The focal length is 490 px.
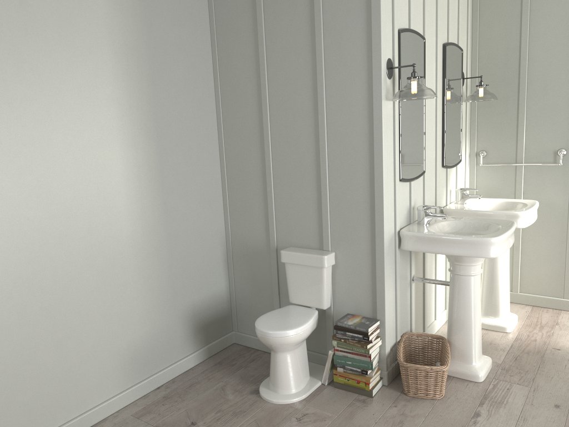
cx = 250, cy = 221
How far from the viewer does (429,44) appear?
10.3ft

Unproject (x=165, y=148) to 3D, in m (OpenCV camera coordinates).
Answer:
(-0.51, -0.44, 2.99)

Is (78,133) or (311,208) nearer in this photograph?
(78,133)

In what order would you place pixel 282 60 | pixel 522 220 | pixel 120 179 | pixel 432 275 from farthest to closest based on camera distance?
pixel 432 275, pixel 522 220, pixel 282 60, pixel 120 179

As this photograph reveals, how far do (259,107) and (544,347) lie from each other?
2.44m

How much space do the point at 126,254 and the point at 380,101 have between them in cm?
164

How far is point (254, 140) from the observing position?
3.17 m

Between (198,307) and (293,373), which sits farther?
(198,307)

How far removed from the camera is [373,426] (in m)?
2.52

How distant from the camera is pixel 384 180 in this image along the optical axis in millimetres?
2678

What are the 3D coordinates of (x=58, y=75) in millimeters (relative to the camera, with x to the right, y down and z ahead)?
(-940, -716, 2412)

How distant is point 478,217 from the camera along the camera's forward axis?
333 cm

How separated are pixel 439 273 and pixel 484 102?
1443 millimetres

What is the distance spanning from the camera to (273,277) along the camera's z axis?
3.27 meters

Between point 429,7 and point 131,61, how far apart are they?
187 cm

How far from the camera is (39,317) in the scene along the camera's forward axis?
2413 mm

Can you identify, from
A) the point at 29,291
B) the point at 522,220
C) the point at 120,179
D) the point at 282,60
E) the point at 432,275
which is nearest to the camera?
the point at 29,291

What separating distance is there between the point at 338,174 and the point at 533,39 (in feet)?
6.77

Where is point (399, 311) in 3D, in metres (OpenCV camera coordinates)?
(0.90, 0.54, 2.97)

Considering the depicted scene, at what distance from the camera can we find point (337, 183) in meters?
2.86

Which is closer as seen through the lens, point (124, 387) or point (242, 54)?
point (124, 387)

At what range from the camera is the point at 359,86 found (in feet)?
8.75

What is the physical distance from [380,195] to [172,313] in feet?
4.83
